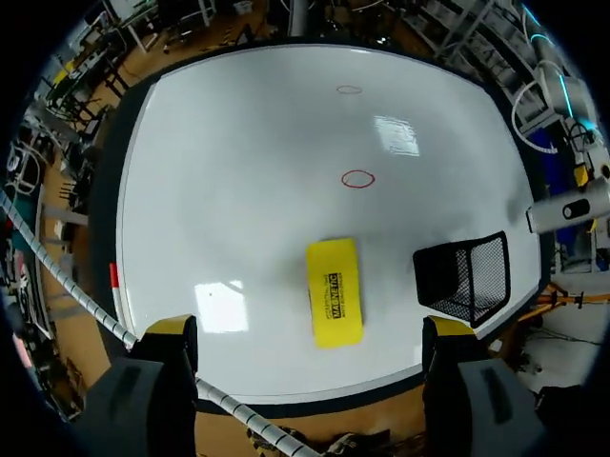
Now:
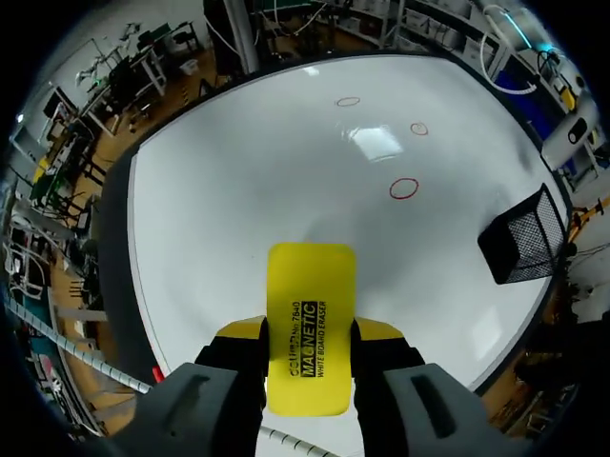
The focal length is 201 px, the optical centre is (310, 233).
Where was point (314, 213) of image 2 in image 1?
[270, 176]
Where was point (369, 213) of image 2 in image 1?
[315, 190]
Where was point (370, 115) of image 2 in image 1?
[362, 107]
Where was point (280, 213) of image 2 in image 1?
[244, 168]
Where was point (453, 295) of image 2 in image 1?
[368, 292]
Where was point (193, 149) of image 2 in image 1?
[201, 94]
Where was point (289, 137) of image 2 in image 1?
[279, 106]
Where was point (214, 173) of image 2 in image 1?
[209, 121]
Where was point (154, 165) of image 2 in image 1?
[166, 99]
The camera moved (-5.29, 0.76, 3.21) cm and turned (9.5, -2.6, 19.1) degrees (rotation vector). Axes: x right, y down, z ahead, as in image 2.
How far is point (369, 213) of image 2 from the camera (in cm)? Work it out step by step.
Match in image 1: (315, 190)
Lens distortion: small
Corrected for the turn = (315, 190) rotated by (-9.5, 2.6, -19.1) degrees = (315, 223)
Parallax in x = 315 - 369 = -54 px
Pixels from centre = 315 - 310 = 5 px
Depth = (focal length · move right - pixels from centre · move ahead) / parallax = (201 · (-5.29) - 5 · 3.21) / (-54) = (-1063.29 - 16.05) / (-54) = -1079.34 / (-54) = 20.0 cm
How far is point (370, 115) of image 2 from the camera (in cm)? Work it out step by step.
Match in image 1: (362, 107)
Lens distortion: too large to triangulate
Estimated depth ≈ 23.8 cm
